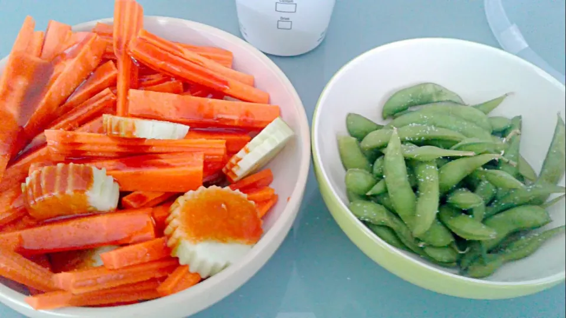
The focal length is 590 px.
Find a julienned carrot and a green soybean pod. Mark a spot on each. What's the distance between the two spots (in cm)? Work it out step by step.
Julienned carrot: at (128, 145), depth ~ 32.7 cm
Green soybean pod: at (417, 98), depth ~ 35.5 cm
Gap across the image ~ 16.9 cm
Depth gap = 35.5 - 32.7 = 2.8 cm
Total distance = sqrt(gap across the image**2 + depth gap**2) = sqrt(16.9**2 + 2.8**2) = 17.1 cm
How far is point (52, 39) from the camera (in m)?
0.364
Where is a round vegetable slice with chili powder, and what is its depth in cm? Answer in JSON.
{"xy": [211, 228], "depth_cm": 30.8}
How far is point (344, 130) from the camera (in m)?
0.353
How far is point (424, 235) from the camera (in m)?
0.298
